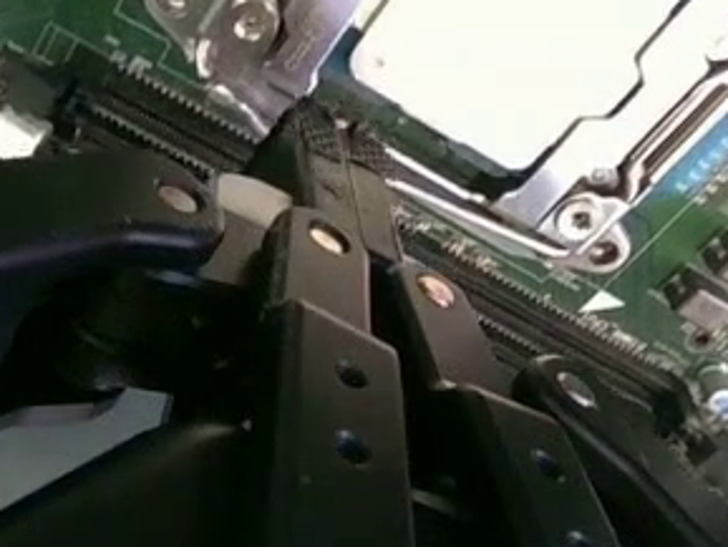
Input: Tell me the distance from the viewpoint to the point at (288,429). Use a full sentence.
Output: From the viewpoint of this photo, the point at (288,429) is 0.081 meters away.
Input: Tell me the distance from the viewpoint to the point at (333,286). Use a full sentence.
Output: From the viewpoint of this photo, the point at (333,286) is 0.111 meters away.
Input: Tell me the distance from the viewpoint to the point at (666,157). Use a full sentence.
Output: From the viewpoint of this photo, the point at (666,157) is 0.179 meters away.
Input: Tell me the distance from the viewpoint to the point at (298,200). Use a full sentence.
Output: From the viewpoint of this photo, the point at (298,200) is 0.133 meters away.
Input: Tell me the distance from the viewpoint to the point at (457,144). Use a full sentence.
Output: From the viewpoint of this photo, the point at (457,144) is 0.177 meters away.
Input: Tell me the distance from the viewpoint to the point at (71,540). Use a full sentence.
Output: From the viewpoint of this photo, the point at (71,540) is 0.069 meters away.
